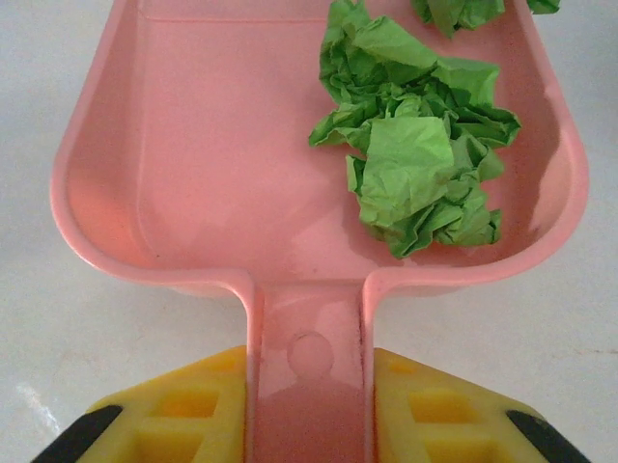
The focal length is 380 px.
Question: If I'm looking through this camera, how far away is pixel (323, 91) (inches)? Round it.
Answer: 5 in

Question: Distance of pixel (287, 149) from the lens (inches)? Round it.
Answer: 5 in

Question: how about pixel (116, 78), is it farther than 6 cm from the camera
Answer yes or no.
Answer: yes

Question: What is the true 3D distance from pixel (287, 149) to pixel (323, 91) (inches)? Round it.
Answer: 1 in

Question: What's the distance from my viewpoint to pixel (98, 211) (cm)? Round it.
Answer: 10 cm

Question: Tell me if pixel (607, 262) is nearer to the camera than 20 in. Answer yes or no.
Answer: yes

